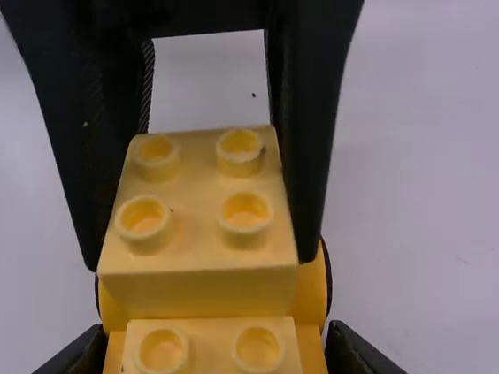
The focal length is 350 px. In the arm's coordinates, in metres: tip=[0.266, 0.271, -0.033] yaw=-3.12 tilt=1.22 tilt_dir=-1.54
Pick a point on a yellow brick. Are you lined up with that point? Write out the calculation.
Yellow brick: at (199, 195)
Spot straight below the gripper: (219, 343)
Offset right in the image: about -0.003 m
Offset up in the image: about 0.008 m
Image right, in the arm's axes = (cos(yaw), sin(yaw)) = (cos(-3.12), sin(-3.12)) = (-1.000, -0.022)
Image up, in the arm's axes = (-sin(yaw), cos(yaw)) = (0.022, -1.000)
Move = offset right * image right + offset up * image up = -0.003 * (-1.000, -0.022) + 0.008 * (0.022, -1.000) = (0.003, -0.008) m
Goal = tip + move = (0.266, 0.271) + (0.003, -0.008) = (0.269, 0.263) m
Length of the move = sqrt(0.003^2 + (-0.008)^2) = 0.009 m
Lined up (within 0.02 m)? 0.009 < 0.02, so yes
